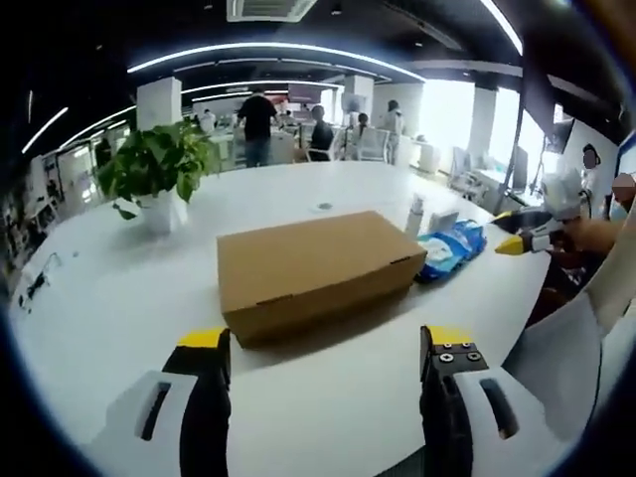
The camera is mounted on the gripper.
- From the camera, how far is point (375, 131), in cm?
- Its depth is about 280.2 centimeters.
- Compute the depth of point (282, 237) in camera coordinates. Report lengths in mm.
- The depth is 314 millimeters.
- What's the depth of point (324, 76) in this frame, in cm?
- Around 515.4 centimeters.
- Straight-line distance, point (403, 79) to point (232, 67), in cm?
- 482.6 centimeters
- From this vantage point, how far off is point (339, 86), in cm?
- Roughly 530.6 centimeters.
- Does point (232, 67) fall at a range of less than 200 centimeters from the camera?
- No.
